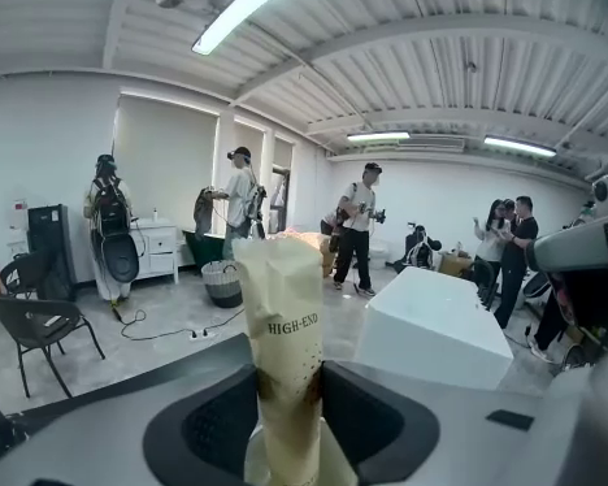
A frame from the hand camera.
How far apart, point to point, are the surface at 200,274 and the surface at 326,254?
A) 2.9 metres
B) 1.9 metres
B) 1.9 metres
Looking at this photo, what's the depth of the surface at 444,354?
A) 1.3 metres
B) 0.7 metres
B) 0.7 metres
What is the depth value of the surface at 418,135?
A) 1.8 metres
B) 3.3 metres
B) 3.3 metres
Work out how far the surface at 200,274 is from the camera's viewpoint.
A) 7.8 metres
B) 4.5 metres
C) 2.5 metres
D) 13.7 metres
C) 2.5 metres
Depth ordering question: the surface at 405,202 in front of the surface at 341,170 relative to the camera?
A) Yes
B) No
A) Yes
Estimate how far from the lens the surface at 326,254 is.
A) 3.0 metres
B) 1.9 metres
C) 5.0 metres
A) 3.0 metres
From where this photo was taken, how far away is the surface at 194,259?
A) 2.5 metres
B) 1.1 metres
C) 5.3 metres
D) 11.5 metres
A) 2.5 metres
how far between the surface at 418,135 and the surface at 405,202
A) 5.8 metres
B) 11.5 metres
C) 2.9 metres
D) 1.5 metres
D) 1.5 metres
